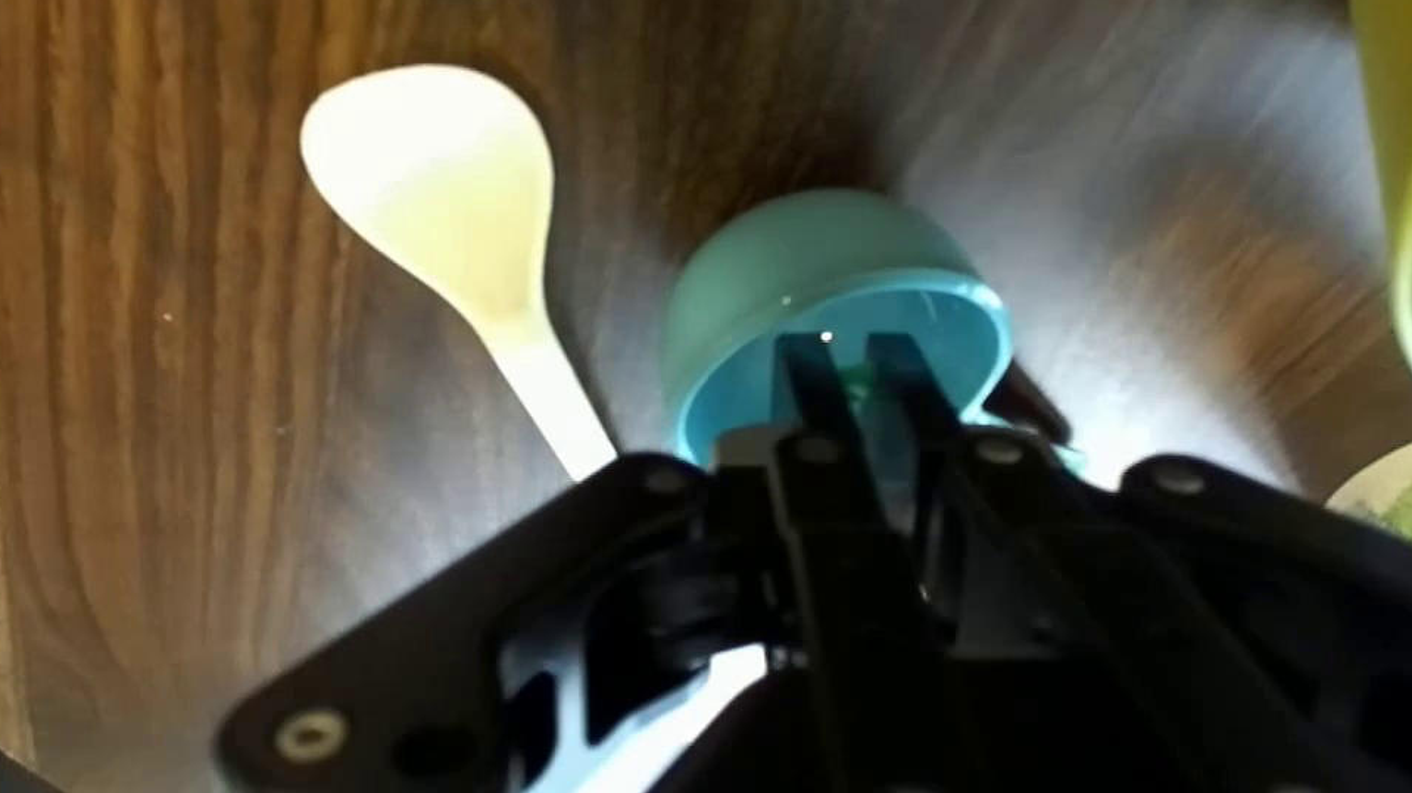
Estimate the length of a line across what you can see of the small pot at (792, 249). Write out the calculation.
True span ~ 5.3 cm
Edges: (663, 344), (988, 286)
Apparent span = sqrt((988 - 663)**2 + (344 - 286)**2) = 330 px
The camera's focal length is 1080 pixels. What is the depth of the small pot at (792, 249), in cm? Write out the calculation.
Depth = focal length * true span / apparent span = 1080 * 5.3 / 330 = 17.3 cm
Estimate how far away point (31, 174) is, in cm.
17.6
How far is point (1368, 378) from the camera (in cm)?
26.5
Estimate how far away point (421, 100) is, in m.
0.164
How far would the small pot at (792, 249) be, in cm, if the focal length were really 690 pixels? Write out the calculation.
Depth = focal length * true span / apparent span = 690 * 5.3 / 330 = 11.1 cm
